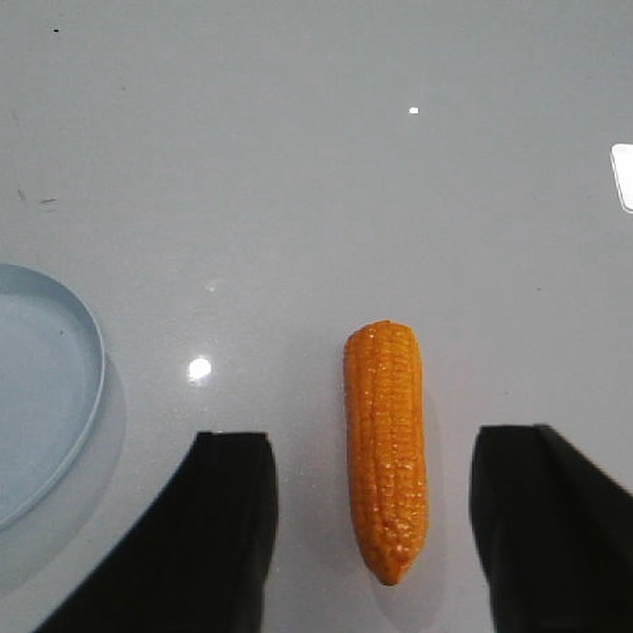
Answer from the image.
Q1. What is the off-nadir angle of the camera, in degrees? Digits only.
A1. 35

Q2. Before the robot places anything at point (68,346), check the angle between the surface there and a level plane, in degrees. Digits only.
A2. 1

